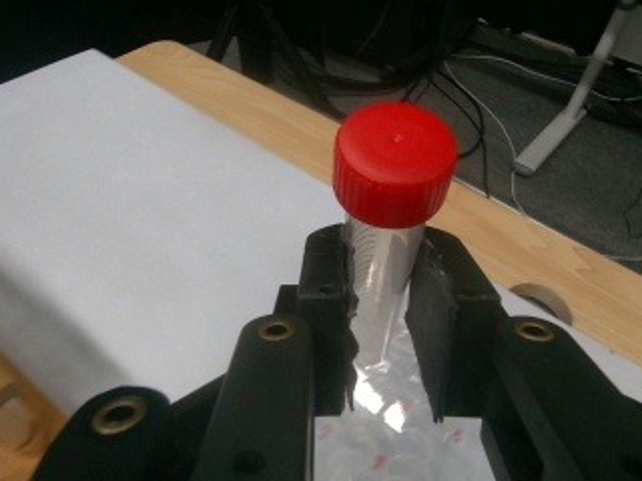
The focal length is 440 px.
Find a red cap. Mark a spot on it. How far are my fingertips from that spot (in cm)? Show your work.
Where the fingertips would meet: pixel (370, 273), depth ≈ 11.2 cm
Red cap: pixel (394, 145), depth ≈ 6.2 cm
Forward = object depth − fingertip depth = 6.2 − 11.2 = -5.0 cm
Right of the fingertips ≈ -0.1 cm
Down from the fingertips ≈ -2.2 cm
Total distance = √(forward² + right² + down²) = √((-5.0)² + (-0.1)² + (-2.2)²) = 5.5 cm
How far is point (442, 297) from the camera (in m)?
0.079
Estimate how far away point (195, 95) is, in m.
0.490
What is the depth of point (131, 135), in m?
0.407
